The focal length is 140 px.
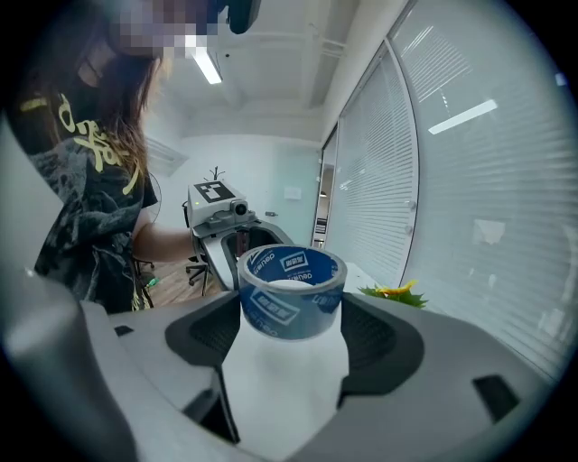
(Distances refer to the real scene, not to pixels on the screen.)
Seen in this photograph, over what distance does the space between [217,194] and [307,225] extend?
219.7cm

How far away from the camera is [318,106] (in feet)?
7.077

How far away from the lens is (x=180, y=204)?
229.0 centimetres

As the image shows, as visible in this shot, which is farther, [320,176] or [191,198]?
[320,176]

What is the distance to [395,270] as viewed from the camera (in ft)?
1.638

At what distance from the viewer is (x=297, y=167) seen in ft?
7.379

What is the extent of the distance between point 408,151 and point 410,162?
6.1cm

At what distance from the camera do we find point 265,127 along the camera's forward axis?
2.186 metres

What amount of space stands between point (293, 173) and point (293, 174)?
0.023 metres

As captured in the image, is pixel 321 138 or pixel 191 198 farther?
pixel 321 138

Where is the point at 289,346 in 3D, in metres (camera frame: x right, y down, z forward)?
(-0.003, 0.262, 0.244)

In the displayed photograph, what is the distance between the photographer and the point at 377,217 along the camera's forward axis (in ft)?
2.255

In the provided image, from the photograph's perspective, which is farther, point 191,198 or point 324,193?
point 324,193

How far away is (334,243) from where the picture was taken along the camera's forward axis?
4.078ft

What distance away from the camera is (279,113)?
7.115 ft

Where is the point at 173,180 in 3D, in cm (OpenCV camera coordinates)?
(-244.9, -99.8, 224.6)

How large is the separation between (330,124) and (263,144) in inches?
48.30

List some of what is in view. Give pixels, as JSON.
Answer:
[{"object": "roll", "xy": [292, 291]}]
